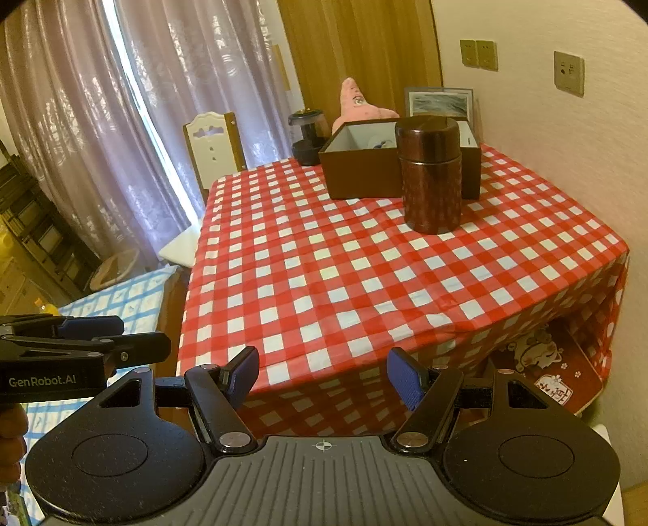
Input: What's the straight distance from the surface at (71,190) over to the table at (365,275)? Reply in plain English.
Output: roughly 2.177 metres
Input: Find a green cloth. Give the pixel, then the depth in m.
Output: I can't tell, because I don't see any green cloth.
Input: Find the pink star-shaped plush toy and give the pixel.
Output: (357,106)
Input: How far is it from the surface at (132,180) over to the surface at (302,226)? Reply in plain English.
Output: About 1.619 metres.
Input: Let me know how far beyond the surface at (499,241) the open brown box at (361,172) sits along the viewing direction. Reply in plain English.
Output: Approximately 0.150 metres.
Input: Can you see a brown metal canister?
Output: Yes.
